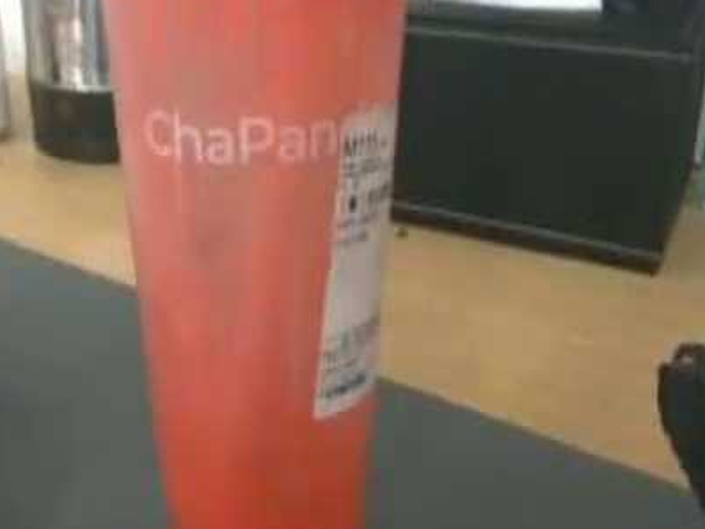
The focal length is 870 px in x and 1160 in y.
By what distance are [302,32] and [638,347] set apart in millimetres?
289

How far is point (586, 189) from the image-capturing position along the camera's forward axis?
19.76 inches

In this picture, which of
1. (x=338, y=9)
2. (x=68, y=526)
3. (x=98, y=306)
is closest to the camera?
(x=338, y=9)

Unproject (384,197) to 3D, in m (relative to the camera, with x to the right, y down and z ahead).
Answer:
(0.007, -0.012, 0.225)

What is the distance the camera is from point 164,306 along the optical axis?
22.0 cm

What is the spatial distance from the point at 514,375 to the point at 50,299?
24.2 cm

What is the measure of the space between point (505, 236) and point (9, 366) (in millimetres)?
286

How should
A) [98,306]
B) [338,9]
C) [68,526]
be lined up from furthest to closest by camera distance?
[98,306] > [68,526] > [338,9]

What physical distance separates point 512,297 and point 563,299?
2.6 cm

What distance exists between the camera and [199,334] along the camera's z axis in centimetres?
21.6

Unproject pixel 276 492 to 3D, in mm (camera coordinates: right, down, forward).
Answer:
(-21, 46, 230)

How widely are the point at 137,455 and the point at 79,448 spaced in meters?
0.026

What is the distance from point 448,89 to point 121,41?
336 millimetres

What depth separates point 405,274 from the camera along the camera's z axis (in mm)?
490

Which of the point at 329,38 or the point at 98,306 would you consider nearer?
the point at 329,38

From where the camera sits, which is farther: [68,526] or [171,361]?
[68,526]

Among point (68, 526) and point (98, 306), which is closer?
point (68, 526)

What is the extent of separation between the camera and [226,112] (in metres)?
0.194

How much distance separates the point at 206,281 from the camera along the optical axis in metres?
0.210

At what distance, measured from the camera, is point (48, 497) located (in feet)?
1.047

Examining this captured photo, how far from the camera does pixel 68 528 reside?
30.5cm

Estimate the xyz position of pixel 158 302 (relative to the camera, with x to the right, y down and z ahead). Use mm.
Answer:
(-51, 7, 221)

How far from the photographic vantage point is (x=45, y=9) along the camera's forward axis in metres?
0.622
